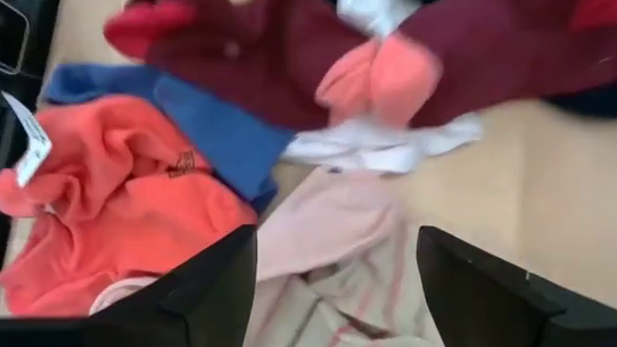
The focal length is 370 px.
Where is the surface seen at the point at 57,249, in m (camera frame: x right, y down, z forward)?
(-0.155, 0.047, 0.224)

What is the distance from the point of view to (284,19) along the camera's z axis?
0.673 ft

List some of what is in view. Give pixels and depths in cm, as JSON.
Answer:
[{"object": "white tag", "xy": [33, 153], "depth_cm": 19.6}, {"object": "pale pink garment", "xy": [325, 233], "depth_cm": 21.1}]

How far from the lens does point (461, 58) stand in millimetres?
201

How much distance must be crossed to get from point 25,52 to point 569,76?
0.352 m

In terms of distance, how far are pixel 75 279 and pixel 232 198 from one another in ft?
0.380

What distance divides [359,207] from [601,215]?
0.521ft

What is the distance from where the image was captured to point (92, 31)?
263 millimetres

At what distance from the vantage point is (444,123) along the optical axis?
22.6 centimetres

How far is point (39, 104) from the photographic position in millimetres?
257

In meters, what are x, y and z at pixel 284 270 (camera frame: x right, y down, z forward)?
(-0.014, 0.054, 0.204)

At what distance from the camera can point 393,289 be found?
0.773 ft

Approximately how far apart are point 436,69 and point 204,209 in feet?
0.492

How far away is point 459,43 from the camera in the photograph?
0.197 meters

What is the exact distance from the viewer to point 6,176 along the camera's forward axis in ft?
0.659
